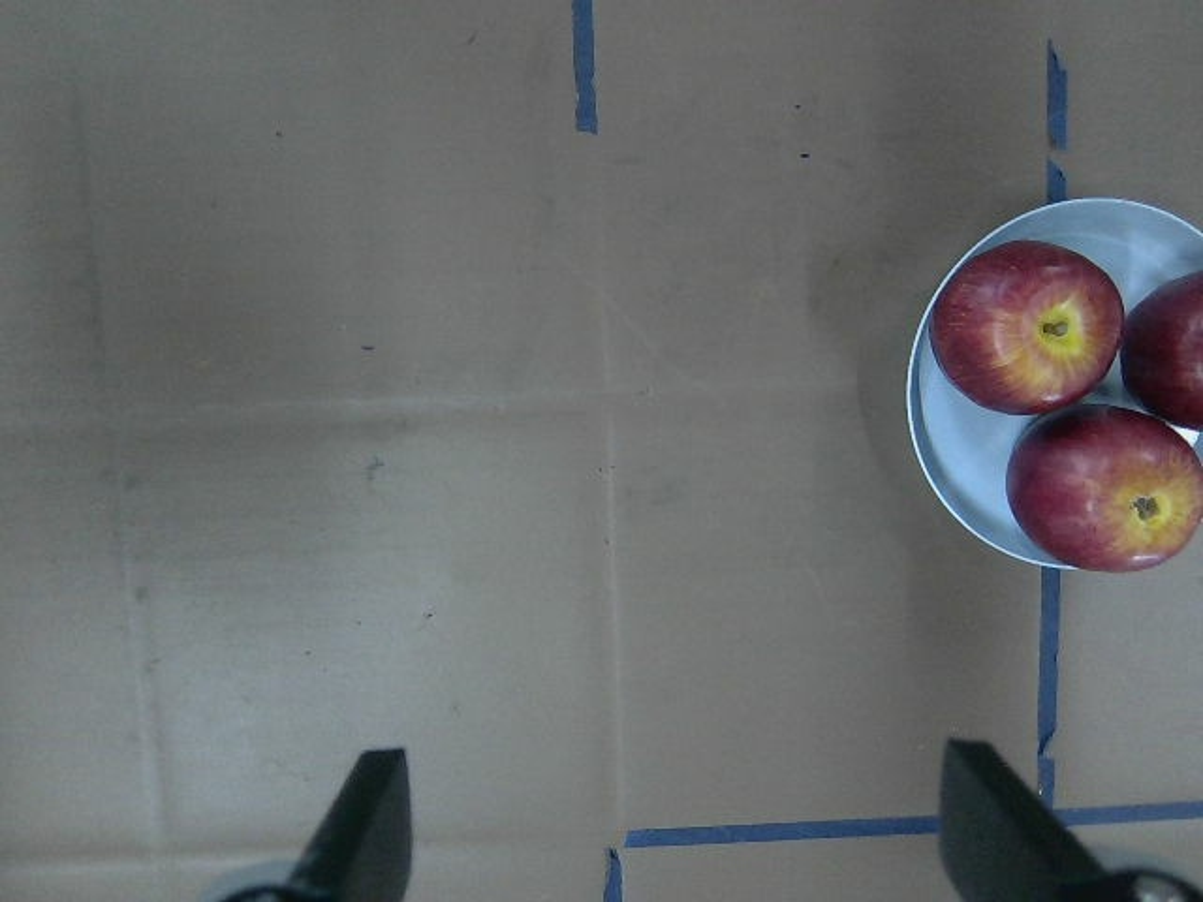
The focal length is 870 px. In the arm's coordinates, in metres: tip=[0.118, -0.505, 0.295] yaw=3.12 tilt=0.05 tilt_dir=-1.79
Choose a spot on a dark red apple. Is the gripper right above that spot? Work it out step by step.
Dark red apple: pixel (1162, 329)
Going straight down, the gripper lands at: (626, 538)
Offset right in the image ≈ 0.245 m
Offset up in the image ≈ 0.099 m
Image right, in the arm's axes = (cos(yaw), sin(yaw)) = (cos(3.12), sin(3.12)) = (-1.000, 0.022)
Image up, in the arm's axes = (-sin(yaw), cos(yaw)) = (-0.022, -1.000)
Move = offset right × image right + offset up × image up = 0.245 × (-1.000, 0.022) + 0.099 × (-0.022, -1.000) = (-0.247, -0.094) m
Goal = tip + move = (0.118, -0.505) + (-0.247, -0.094) = (-0.129, -0.599) m
Distance to move = √((-0.247)² + (-0.094)²) = 0.264 m
Lined up (within 0.02 m)? 0.264 ≥ 0.02, so no
